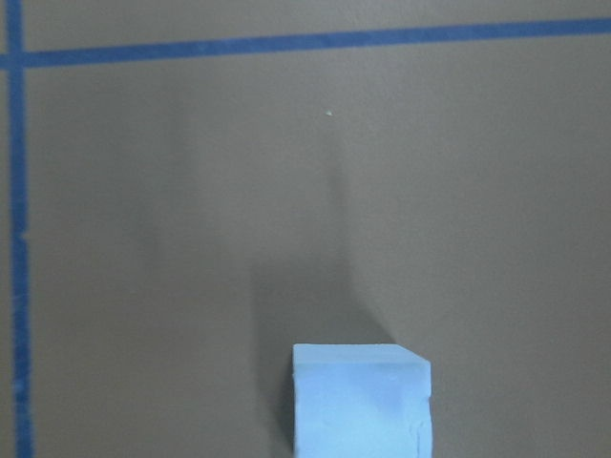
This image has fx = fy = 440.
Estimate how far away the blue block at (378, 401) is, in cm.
21.2
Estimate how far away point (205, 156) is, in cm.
28.0
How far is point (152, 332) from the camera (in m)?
0.27
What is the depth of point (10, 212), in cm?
27.2
